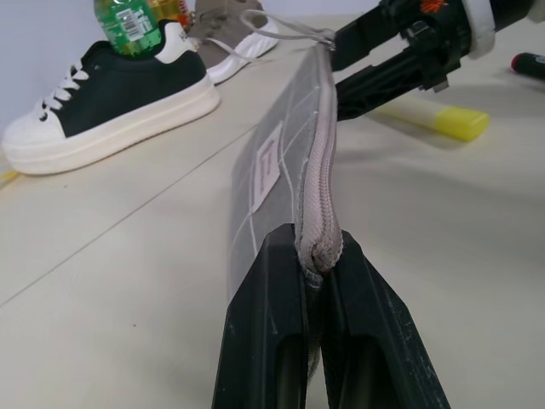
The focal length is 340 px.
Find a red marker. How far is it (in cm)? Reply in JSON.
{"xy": [527, 65], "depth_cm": 32.2}
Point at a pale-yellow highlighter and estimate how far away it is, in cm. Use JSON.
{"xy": [431, 118], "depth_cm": 28.5}
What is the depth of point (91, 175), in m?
0.37
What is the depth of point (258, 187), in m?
0.15
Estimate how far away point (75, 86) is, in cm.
36.4
